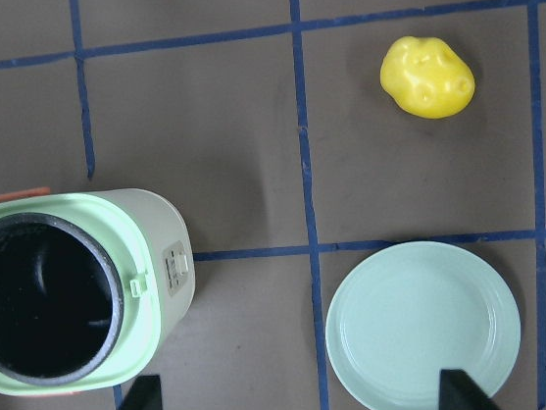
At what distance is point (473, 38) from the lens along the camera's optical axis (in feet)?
1.51

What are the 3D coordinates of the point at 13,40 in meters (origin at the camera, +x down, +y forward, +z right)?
(-0.185, 0.508, -0.293)

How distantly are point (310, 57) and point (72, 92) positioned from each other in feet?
0.88

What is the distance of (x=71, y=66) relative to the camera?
0.50 meters

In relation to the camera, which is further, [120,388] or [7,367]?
[120,388]

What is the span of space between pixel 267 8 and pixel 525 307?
0.42m

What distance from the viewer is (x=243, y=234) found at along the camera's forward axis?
504 millimetres

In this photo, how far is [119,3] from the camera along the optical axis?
0.49m

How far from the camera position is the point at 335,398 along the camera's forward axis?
0.51m

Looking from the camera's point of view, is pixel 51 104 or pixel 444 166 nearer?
pixel 444 166

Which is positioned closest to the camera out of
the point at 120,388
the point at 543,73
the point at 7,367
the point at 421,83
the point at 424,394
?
the point at 7,367

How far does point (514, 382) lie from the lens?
0.49 m

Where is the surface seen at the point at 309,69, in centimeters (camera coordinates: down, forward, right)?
(-14.3, 48.0, 3.8)

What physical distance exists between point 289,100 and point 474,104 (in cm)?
19.0

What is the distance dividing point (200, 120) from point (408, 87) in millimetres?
218

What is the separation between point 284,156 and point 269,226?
78mm

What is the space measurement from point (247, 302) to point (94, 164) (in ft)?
0.77

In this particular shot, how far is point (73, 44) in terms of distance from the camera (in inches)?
19.77

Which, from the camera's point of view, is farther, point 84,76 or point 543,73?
point 84,76

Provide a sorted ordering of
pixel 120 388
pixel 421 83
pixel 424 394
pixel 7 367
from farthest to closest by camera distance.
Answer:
pixel 120 388
pixel 424 394
pixel 421 83
pixel 7 367

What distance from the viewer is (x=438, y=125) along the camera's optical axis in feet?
1.55

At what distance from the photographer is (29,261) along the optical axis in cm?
42.7

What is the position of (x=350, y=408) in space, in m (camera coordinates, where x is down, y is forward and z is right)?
(0.232, 0.512, 0.088)
